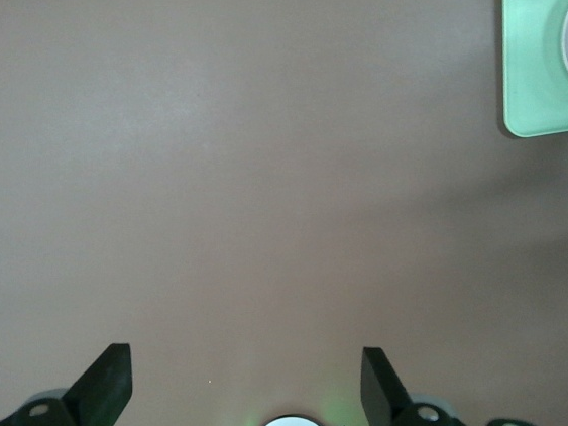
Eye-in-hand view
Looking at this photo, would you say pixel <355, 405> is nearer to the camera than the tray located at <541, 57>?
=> nope
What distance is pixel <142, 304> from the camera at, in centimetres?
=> 68.9 centimetres
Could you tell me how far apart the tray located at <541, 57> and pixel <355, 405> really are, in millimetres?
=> 658 millimetres
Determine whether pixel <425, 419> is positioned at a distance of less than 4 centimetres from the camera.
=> nope
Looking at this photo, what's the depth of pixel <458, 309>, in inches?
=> 27.1 inches
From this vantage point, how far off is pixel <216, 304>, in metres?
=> 0.688 metres
